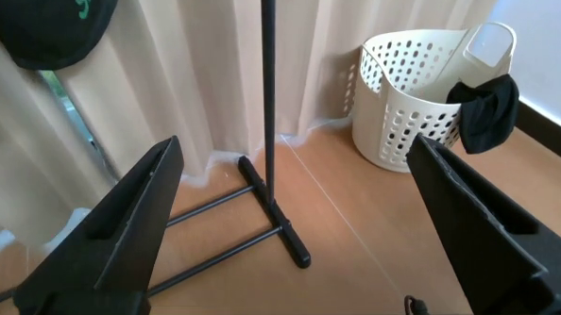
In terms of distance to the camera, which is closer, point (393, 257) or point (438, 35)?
point (393, 257)

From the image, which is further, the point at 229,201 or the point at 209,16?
the point at 229,201

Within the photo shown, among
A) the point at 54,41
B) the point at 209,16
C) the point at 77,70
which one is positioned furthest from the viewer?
the point at 209,16

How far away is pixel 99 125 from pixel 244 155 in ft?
1.518

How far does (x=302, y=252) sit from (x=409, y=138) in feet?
1.439

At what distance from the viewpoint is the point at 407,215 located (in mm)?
942

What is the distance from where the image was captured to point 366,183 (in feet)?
3.333

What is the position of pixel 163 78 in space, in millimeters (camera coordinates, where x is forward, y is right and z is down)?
(681, -259, -175)

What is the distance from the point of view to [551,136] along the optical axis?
1.112 m

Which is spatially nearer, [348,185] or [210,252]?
[210,252]

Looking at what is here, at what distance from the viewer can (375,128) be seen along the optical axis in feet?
3.076

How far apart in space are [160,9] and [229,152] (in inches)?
20.36

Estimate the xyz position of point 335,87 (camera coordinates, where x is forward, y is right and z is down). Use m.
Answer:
(1.059, 0.186, -0.240)

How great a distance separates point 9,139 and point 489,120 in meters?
1.168

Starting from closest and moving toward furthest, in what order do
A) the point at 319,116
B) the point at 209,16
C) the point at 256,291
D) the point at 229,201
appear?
1. the point at 209,16
2. the point at 256,291
3. the point at 229,201
4. the point at 319,116

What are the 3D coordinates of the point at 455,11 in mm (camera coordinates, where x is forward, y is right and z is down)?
(1040, 585, -488)

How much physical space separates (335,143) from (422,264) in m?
0.485

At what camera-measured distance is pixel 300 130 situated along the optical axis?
108.1 centimetres

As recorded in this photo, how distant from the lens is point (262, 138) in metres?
1.063

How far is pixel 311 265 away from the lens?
0.837 metres

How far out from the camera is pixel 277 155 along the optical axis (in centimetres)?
108.9

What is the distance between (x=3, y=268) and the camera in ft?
2.692

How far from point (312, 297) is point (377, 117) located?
0.525 metres
